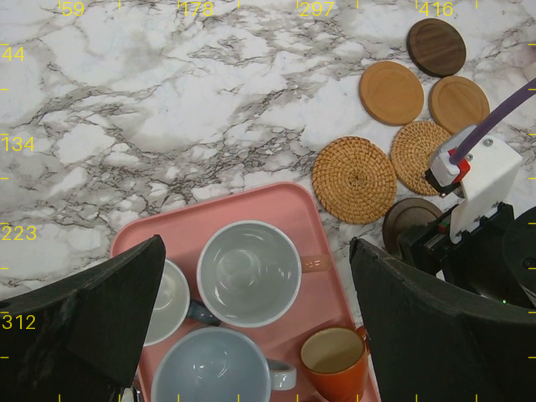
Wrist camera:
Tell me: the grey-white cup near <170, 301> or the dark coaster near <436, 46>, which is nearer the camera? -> grey-white cup
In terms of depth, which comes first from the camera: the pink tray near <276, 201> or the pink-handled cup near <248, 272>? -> pink-handled cup
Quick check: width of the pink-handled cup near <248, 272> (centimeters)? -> 8.1
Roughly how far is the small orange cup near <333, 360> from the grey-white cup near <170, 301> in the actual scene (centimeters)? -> 16.7
